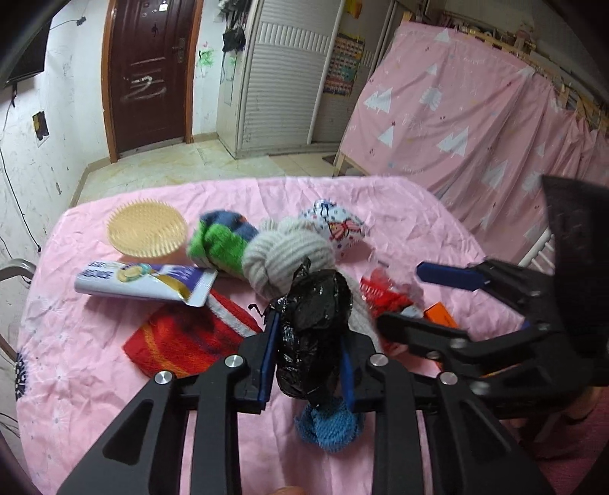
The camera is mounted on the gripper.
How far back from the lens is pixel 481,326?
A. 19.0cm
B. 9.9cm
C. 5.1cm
A
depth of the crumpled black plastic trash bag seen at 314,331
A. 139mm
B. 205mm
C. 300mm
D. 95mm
D
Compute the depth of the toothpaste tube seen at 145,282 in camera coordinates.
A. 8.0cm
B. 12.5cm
B
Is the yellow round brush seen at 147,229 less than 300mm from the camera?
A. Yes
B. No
A
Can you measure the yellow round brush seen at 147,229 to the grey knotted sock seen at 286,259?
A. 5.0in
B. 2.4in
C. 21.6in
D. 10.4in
A
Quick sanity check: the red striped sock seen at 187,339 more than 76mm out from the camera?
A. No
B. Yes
B
